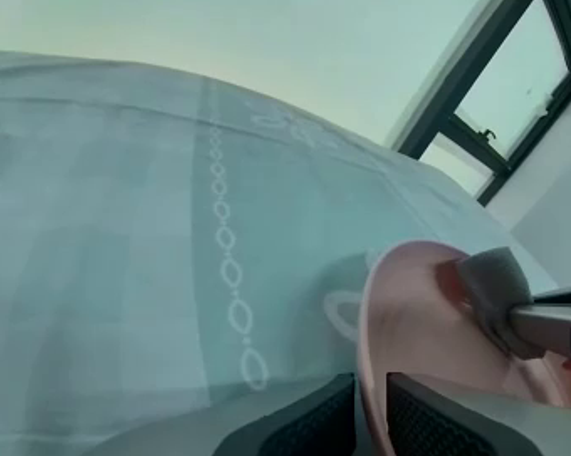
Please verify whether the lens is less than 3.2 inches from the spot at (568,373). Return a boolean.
False
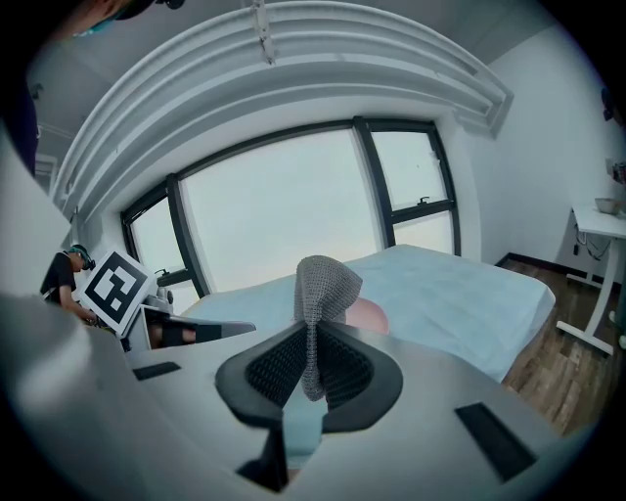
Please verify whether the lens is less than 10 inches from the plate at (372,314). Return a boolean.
False
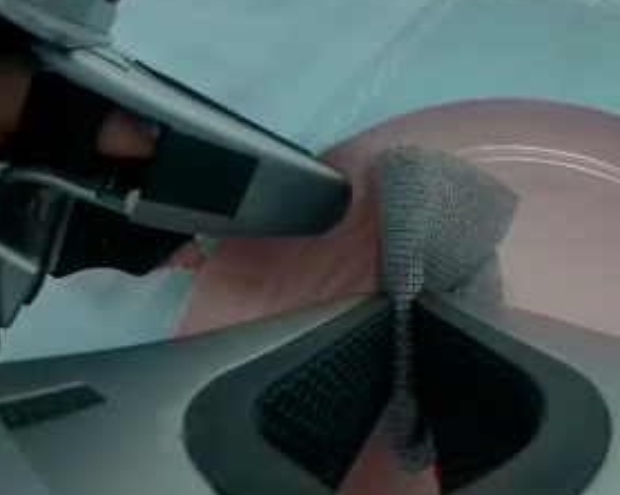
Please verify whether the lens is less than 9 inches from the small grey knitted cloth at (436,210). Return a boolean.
True
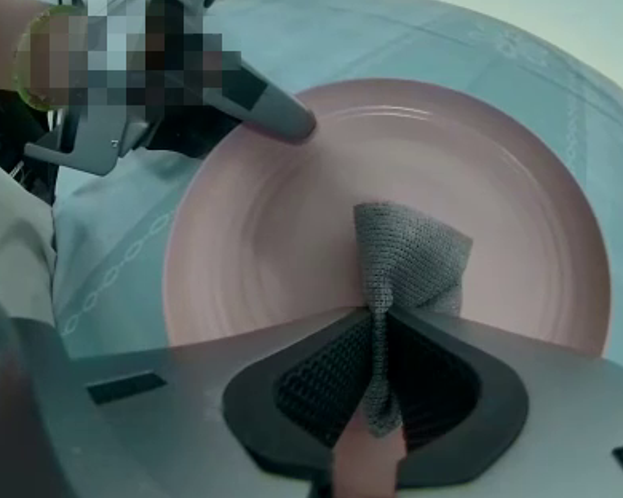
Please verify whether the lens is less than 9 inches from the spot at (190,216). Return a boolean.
True
